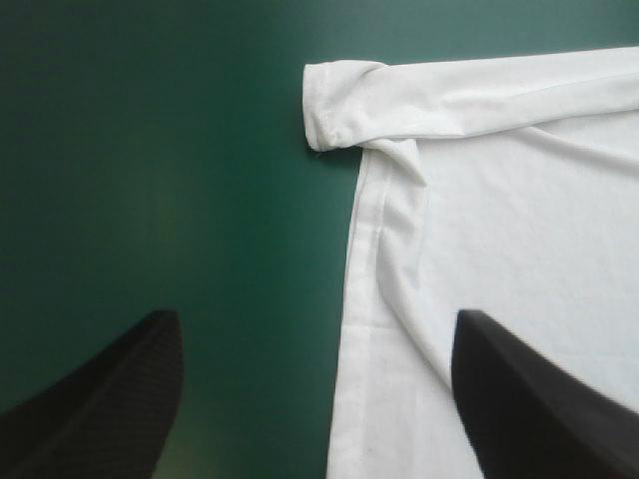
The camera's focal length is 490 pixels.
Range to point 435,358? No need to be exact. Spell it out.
Thirty-four centimetres

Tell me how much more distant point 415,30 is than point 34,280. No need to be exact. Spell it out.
Seven centimetres

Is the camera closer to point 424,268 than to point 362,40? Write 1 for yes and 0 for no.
1

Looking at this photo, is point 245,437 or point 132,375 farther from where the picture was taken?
Point 245,437

